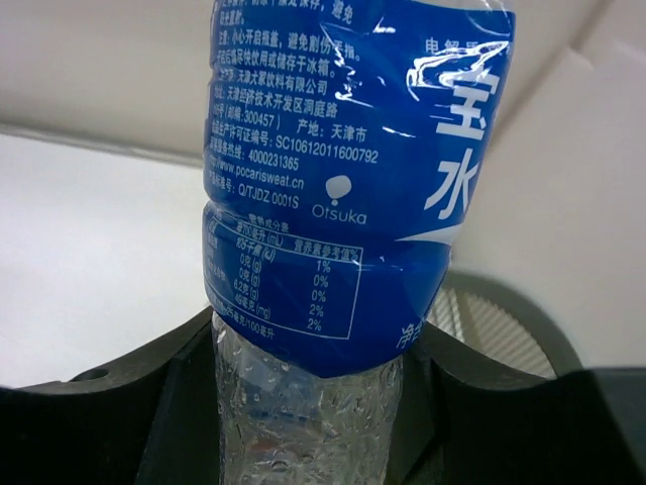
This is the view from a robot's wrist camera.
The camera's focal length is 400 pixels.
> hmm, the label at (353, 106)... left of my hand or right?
Right.
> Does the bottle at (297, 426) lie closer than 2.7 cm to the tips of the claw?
No.
